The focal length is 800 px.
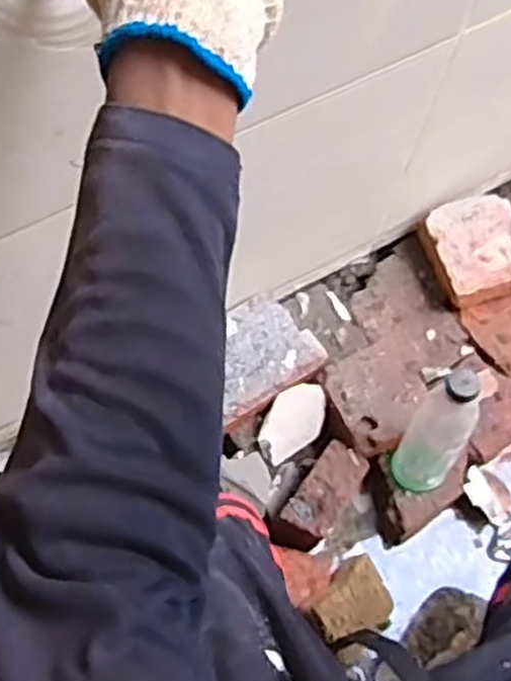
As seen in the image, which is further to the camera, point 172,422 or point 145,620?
point 172,422

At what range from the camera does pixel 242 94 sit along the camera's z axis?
330 mm

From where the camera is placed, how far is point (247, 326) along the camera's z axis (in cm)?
88.6

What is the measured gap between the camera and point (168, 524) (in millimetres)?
303

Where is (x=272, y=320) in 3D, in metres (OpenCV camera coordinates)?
(0.017, -0.021, 0.895)

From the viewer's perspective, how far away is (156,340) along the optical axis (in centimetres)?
30.7

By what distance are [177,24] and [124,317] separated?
0.111 metres

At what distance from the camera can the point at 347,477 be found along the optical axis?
2.714 ft

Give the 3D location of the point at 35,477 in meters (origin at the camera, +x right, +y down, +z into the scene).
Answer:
(-0.084, 0.052, 0.294)

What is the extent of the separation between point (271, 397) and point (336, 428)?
0.078 m

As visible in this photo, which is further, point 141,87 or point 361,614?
point 361,614

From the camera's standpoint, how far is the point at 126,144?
31.1 centimetres

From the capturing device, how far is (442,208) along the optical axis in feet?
3.237

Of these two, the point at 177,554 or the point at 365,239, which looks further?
the point at 365,239

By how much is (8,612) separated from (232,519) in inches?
18.26

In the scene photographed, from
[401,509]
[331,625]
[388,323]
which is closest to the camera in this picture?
[331,625]

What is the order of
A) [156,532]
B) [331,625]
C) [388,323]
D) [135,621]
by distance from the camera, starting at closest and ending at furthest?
[135,621]
[156,532]
[331,625]
[388,323]

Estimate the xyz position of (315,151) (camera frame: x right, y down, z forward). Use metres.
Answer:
(0.053, -0.173, 0.762)

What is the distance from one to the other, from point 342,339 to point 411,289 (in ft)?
0.359

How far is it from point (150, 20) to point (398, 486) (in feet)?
2.181

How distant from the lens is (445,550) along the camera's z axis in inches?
34.89

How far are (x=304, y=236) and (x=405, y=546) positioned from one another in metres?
0.360

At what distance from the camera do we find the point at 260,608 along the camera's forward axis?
0.651 m
